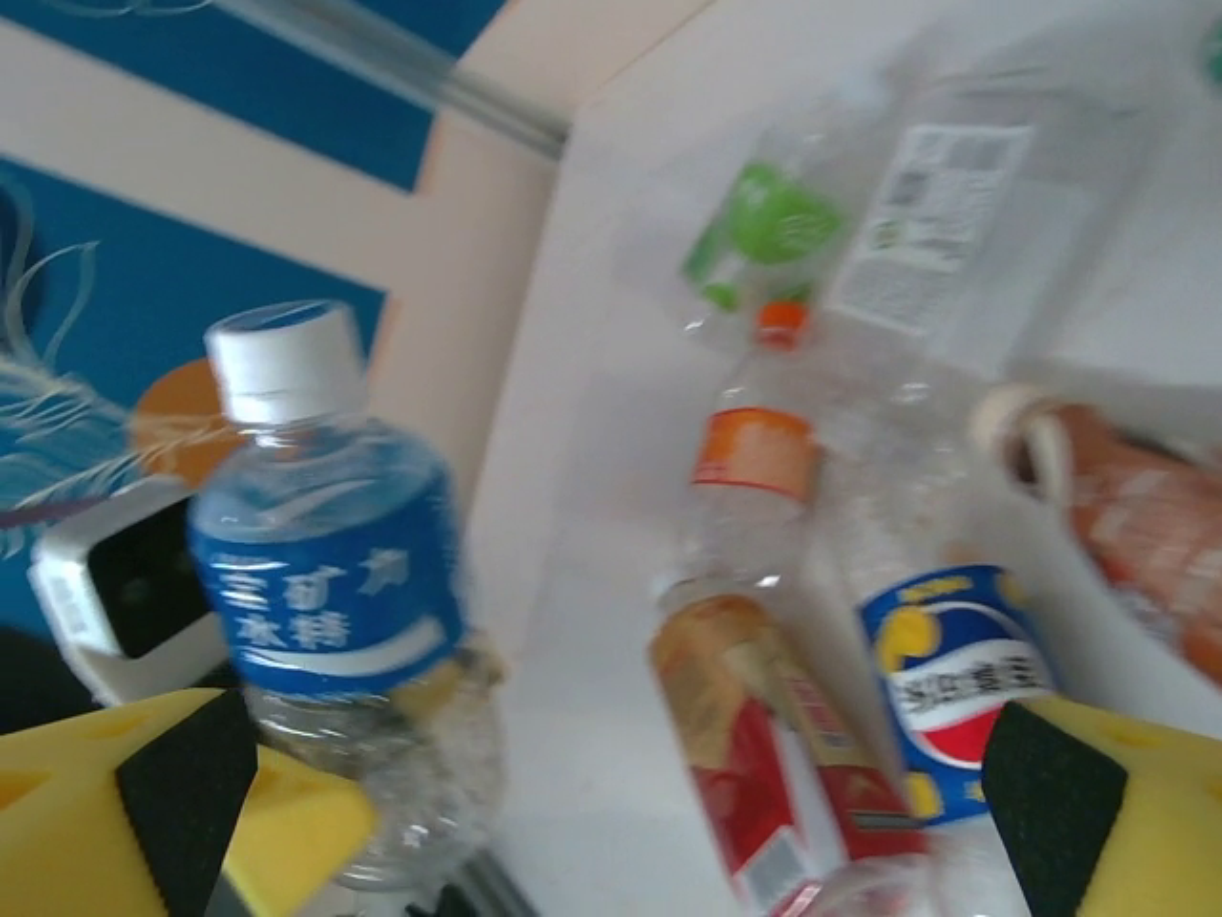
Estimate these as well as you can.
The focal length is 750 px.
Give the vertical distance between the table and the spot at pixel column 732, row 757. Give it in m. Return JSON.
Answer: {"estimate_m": 0.062}
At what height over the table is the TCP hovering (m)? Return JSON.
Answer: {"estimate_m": 0.230}
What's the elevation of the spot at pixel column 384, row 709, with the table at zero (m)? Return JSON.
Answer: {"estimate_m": 0.224}
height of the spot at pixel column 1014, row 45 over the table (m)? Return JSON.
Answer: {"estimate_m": 0.000}
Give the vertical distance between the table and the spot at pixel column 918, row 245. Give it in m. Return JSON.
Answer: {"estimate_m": 0.049}
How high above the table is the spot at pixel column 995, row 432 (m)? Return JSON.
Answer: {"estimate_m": 0.030}
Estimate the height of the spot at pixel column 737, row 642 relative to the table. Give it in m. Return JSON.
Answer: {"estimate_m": 0.048}
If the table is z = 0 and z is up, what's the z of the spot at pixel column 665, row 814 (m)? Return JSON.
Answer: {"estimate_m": 0.000}
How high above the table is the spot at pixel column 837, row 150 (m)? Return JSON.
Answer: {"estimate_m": 0.032}
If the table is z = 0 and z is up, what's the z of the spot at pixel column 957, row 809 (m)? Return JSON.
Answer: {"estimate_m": 0.054}
